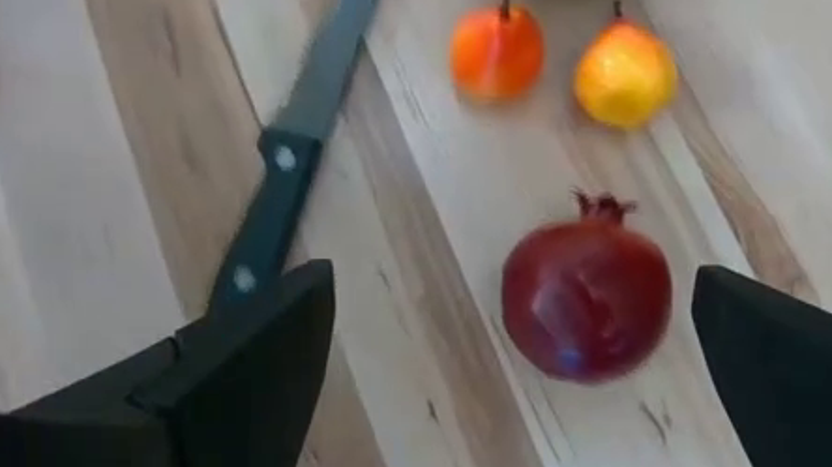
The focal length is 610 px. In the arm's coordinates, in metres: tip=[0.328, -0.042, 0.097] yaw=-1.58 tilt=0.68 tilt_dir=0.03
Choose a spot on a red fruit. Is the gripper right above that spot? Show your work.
Red fruit: at (585, 299)
Spot straight below the gripper: (511, 338)
Gap right in the picture ≈ 0.019 m
Gap up in the picture ≈ 0.008 m
Picture right, in the arm's axes = (cos(yaw), sin(yaw)) = (cos(-1.58), sin(-1.58)) = (-0.009, -1.000)
Picture up, in the arm's axes = (-sin(yaw), cos(yaw)) = (1.000, -0.009)
Move = gap right · picture right + gap up · picture up = 0.019 · (-0.009, -1.000) + 0.008 · (1.000, -0.009) = (0.008, -0.019) m
Goal = tip + move = (0.328, -0.042) + (0.008, -0.019) = (0.336, -0.061) m
Length of the move = √(0.008² + (-0.019)²) = 0.021 m
Lined up (within 0.02 m)? 0.021 ≥ 0.02, so no
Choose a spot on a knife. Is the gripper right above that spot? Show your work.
Knife: at (308, 122)
Spot straight below the gripper: (511, 338)
Gap right in the picture ≈ -0.065 m
Gap up in the picture ≈ 0.071 m
Picture right, in the arm's axes = (cos(yaw), sin(yaw)) = (cos(-1.58), sin(-1.58)) = (-0.009, -1.000)
Picture up, in the arm's axes = (-sin(yaw), cos(yaw)) = (1.000, -0.009)
Move = gap right · picture right + gap up · picture up = -0.065 · (-0.009, -1.000) + 0.071 · (1.000, -0.009) = (0.072, 0.064) m
Goal = tip + move = (0.328, -0.042) + (0.072, 0.064) = (0.400, 0.022) m
Length of the move = √(0.072² + 0.064²) = 0.096 m
Lined up (within 0.02 m)? 0.096 ≥ 0.02, so no
